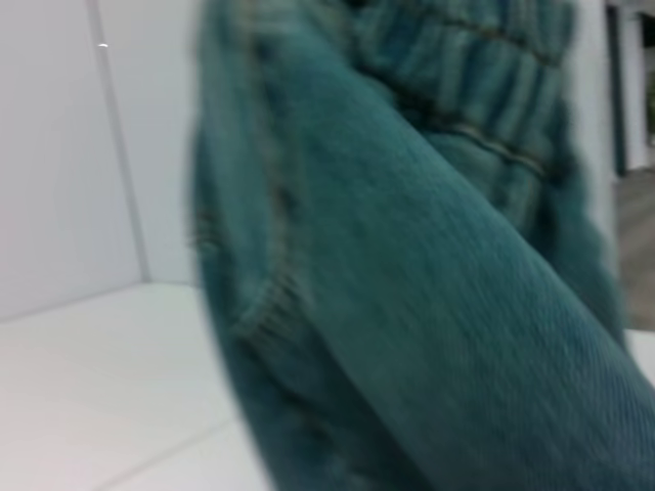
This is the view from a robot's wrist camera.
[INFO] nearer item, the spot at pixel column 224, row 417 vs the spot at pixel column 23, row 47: the spot at pixel column 224, row 417
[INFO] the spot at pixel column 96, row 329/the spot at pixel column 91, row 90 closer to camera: the spot at pixel column 96, row 329
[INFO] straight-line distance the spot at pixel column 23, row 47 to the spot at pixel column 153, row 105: 20.1 cm
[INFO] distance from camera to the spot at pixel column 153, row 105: 97.4 cm
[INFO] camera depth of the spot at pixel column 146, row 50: 95.0 cm
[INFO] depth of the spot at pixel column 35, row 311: 96.1 cm
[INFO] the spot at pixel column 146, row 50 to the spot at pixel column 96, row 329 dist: 42.5 cm
